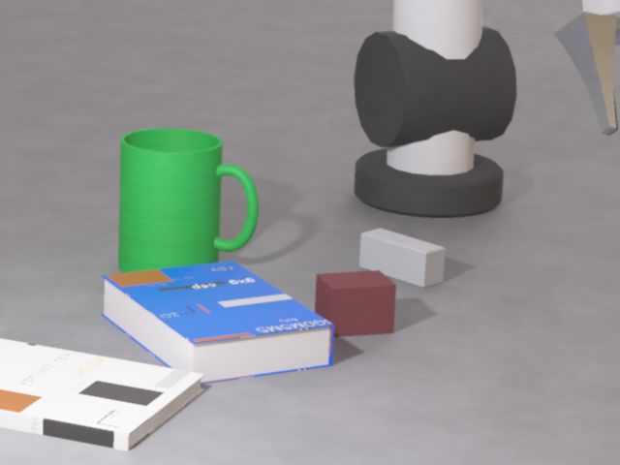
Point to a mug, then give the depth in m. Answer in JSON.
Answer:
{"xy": [175, 200], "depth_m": 1.776}

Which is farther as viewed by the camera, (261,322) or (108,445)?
(261,322)

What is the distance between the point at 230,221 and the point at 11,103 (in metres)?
0.509

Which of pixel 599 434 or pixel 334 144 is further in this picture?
pixel 334 144

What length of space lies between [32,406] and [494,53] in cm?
72.4

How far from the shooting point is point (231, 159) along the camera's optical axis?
7.215ft

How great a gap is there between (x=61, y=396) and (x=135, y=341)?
16.2cm

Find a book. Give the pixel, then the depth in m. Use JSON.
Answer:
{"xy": [217, 322], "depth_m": 1.600}

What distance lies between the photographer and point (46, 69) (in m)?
2.574

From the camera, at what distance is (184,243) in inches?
70.44

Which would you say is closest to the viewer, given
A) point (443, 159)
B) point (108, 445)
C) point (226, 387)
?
point (108, 445)

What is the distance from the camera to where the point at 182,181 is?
5.818 ft

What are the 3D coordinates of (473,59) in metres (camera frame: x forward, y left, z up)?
(2.017, -0.154, 0.163)

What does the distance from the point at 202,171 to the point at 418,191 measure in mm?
300

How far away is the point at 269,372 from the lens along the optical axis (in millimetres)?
1594

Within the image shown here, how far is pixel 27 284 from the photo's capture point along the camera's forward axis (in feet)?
5.819

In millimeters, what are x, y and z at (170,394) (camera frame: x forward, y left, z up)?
(1508, 98, -114)

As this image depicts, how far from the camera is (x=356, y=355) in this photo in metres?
1.642

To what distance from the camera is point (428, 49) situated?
200.3 centimetres
